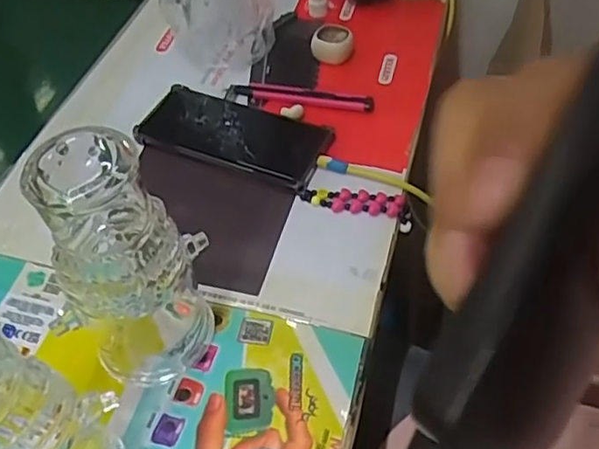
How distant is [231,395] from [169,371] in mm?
45

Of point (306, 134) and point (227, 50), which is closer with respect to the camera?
point (306, 134)

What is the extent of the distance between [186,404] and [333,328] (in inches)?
4.37

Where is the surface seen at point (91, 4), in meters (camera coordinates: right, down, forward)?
(-0.286, -0.302, 0.845)

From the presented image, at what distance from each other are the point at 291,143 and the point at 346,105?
6.7 cm

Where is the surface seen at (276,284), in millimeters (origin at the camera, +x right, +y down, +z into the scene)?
(-16, 43, 446)

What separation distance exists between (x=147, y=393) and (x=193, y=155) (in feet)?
0.713

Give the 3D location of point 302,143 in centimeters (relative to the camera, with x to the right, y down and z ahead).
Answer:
(0.2, -7.2, 54.4)

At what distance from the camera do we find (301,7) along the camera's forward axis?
2.235 feet

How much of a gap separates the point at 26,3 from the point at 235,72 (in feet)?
1.328

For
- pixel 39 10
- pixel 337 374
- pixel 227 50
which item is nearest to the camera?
pixel 337 374

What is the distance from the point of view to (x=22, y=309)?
448 millimetres

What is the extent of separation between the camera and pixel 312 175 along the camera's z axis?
51.9 cm

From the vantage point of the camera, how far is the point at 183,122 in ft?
1.839

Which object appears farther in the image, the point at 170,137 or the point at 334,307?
the point at 170,137

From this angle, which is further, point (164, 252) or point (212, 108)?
point (212, 108)

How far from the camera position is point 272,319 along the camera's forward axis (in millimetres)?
435

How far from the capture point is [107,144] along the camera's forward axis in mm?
303

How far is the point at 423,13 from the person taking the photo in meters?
0.664

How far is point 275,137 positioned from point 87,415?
308 millimetres

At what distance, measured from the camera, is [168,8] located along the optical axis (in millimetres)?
591

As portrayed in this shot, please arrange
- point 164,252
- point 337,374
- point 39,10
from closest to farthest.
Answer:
point 164,252 < point 337,374 < point 39,10

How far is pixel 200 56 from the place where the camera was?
61.7 centimetres
